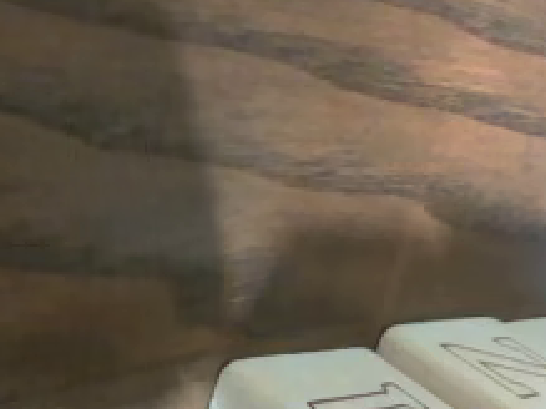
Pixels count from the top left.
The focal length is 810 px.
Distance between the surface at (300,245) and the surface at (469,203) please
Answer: around 3.5 centimeters
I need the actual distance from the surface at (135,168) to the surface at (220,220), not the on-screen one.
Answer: around 1.5 centimeters
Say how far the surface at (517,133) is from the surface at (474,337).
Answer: around 3.3 centimeters
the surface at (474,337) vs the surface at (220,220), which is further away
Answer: the surface at (474,337)
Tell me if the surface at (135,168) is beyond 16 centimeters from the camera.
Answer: no
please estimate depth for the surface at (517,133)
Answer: around 13.0 centimeters
